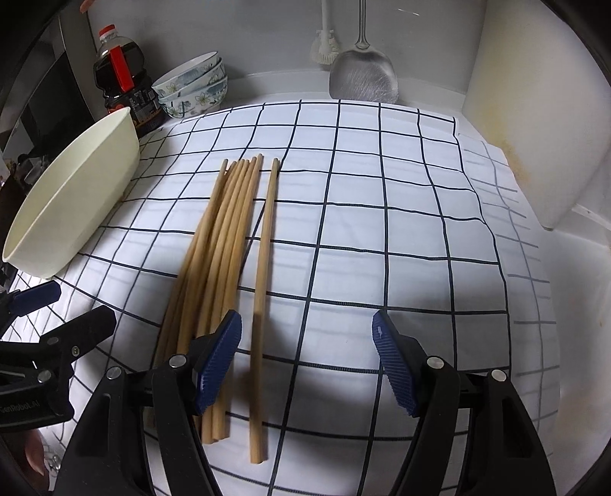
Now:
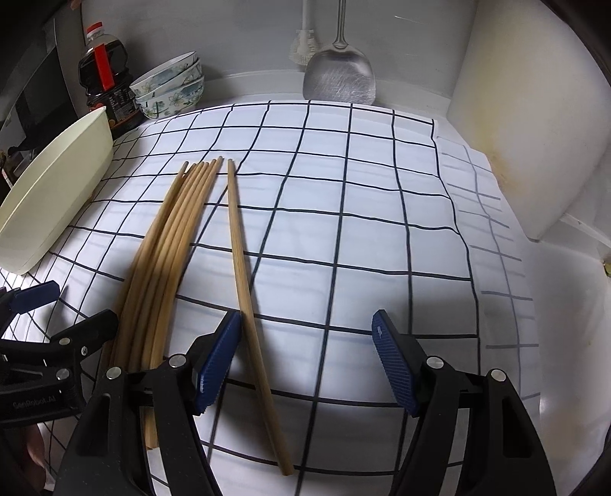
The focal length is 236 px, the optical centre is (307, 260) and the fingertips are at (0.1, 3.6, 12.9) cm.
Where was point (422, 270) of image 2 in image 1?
[459, 255]
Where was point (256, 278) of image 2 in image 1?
[316, 267]
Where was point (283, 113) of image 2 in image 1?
[316, 112]
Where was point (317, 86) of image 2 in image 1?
[343, 86]
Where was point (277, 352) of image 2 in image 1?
[341, 332]
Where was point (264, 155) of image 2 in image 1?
[303, 153]
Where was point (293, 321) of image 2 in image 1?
[354, 303]
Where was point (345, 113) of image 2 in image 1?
[374, 113]
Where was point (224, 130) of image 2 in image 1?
[259, 128]
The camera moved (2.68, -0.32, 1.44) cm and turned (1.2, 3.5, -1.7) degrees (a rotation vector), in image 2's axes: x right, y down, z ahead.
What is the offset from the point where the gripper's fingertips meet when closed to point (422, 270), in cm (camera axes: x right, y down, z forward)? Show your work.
Match in image 1: (459, 255)
Lens distortion: too large to triangulate
Estimated depth ≈ 13.5 cm
Right of the camera ≈ 7.2 cm
Down from the camera ≈ 0.6 cm
From the fingertips = (right, down, depth) − fingertips = (7.2, 0.6, 13.5) − (0.1, 3.6, 12.9) = (7.1, -3.0, 0.6) cm
Between the fingers? no
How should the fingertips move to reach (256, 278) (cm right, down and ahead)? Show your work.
Match in image 1: (316, 267)
Lens distortion: small
With the camera's turn undone = (316, 267) rotated by (-1.2, -3.5, 1.7) degrees = (301, 272)
Shift in x = 301 − 256 = 45 px
Pixels from centre = 301 − 307 = -6 px
Depth = (focal length × move right − pixels from centre × move ahead) ÷ shift = (236 × 2.68 − (-6) × 1.44) ÷ 45 = (632.48 − (-8.64)) ÷ 45 = 641.12 ÷ 45 = 14.2 cm
Right of the camera = (x − centre x) × depth ÷ focal length = (256 − 307) × 14.2 ÷ 236 = -3.1 cm
Down from the camera = (y − centre y) × depth ÷ focal length = (278 − 260) × 14.2 ÷ 236 = 1.1 cm
From the fingertips = (right, down, depth) − fingertips = (-3.1, 1.1, 14.2) − (0.1, 3.6, 12.9) = (-3.2, -2.5, 1.3) cm
Between the fingers? no
